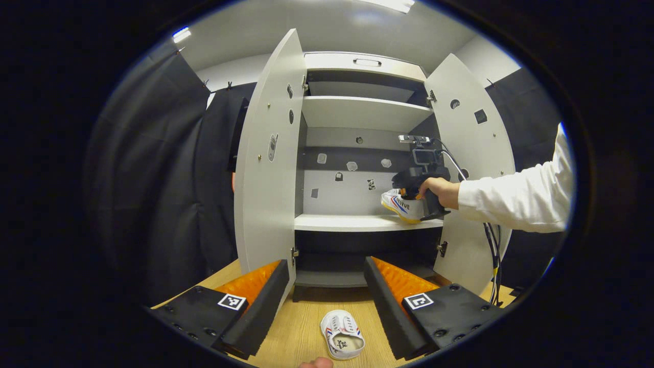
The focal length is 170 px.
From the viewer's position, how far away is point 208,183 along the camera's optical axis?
33.58 inches

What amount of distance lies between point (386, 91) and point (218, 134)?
111.5 centimetres

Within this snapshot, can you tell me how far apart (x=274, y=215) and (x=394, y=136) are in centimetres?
65.8

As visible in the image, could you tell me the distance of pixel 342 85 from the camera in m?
0.59

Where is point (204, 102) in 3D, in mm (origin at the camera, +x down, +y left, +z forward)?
(-769, 994, 878)

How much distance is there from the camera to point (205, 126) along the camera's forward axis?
853 millimetres

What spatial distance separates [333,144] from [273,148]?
46.3 cm

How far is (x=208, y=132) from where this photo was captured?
874 mm

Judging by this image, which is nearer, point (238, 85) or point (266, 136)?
point (266, 136)

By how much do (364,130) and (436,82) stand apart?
406 millimetres

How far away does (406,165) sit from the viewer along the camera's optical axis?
2.256 feet

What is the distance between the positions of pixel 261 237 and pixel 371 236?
21.93 inches

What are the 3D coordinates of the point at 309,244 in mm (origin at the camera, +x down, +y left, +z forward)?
(283, 71, 658)

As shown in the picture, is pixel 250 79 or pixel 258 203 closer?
pixel 258 203

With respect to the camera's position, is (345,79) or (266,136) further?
(345,79)

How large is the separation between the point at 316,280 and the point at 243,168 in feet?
1.40

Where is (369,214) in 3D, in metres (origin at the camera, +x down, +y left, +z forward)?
(0.147, -0.193, 0.702)

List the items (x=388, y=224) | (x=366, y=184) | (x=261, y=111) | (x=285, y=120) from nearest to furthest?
(x=261, y=111) < (x=285, y=120) < (x=388, y=224) < (x=366, y=184)

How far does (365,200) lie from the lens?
2.287 ft

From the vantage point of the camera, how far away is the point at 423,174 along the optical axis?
12.54 inches

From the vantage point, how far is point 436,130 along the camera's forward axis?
0.45 meters

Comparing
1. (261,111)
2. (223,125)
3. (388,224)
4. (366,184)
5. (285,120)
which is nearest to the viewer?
(261,111)

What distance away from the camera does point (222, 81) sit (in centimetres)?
107.2
